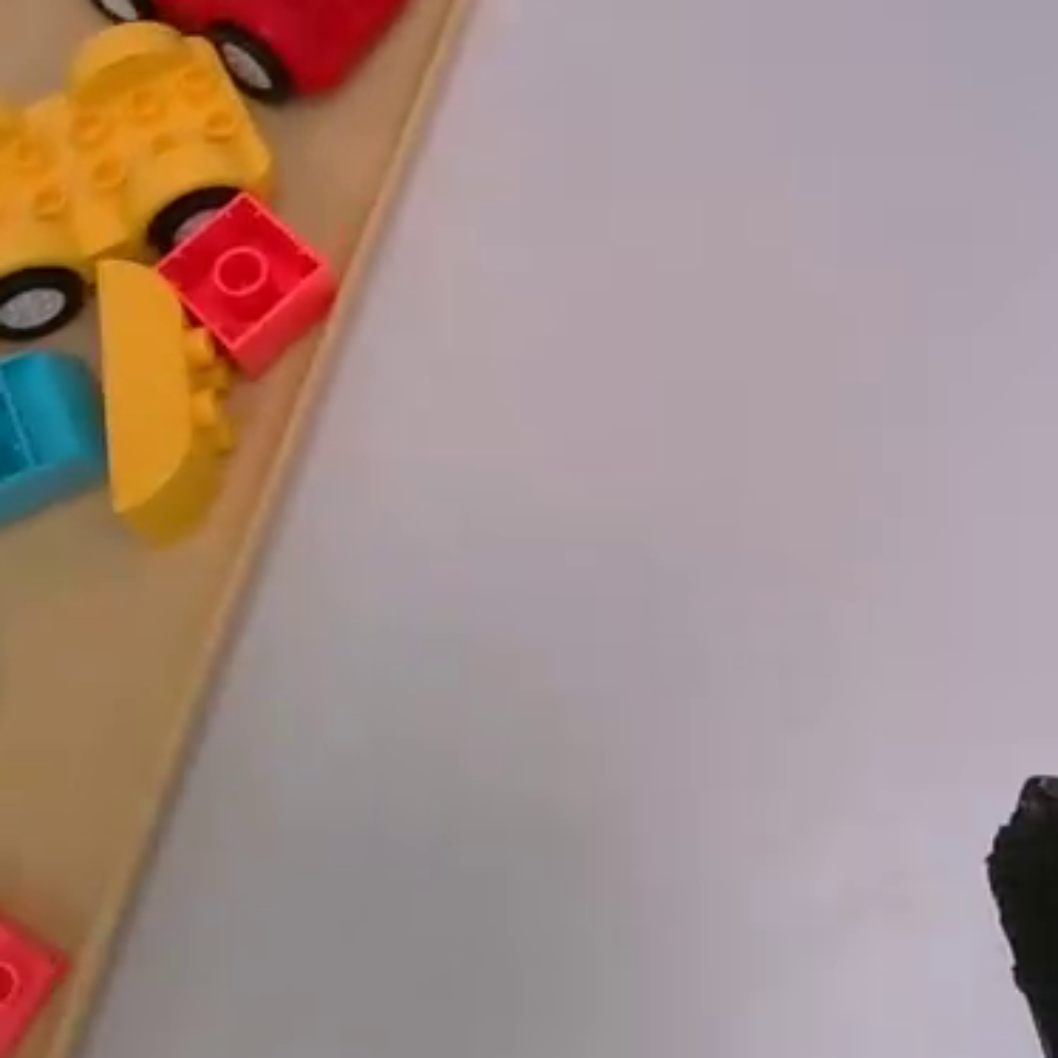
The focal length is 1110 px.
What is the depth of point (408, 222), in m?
0.303
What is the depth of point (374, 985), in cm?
24.2
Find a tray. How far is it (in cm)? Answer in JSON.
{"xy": [69, 640], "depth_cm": 26.9}
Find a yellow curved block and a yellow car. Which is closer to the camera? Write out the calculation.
Yellow curved block: pixel (168, 428), depth ≈ 25.1 cm
Yellow car: pixel (7, 199), depth ≈ 28.4 cm
Compare the depths: 25.1 < 28.4
Closer: yellow curved block
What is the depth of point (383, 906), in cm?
24.7
